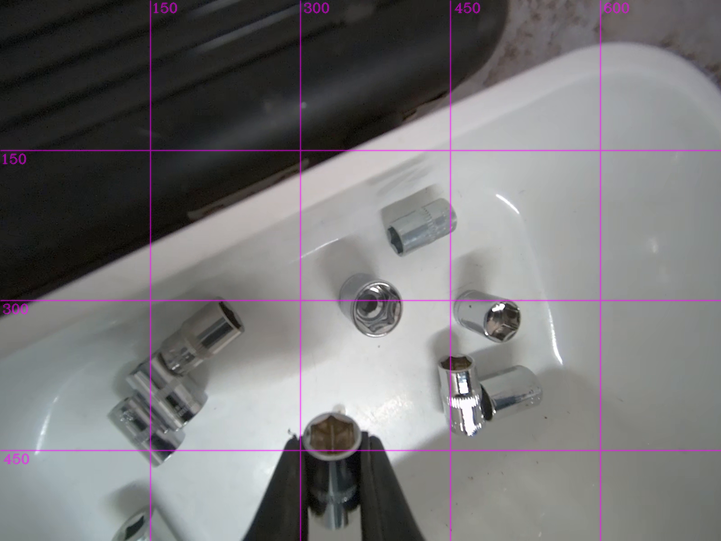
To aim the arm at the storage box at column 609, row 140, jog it 70mm right and 83mm up.
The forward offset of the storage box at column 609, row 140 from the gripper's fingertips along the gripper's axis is 22mm.
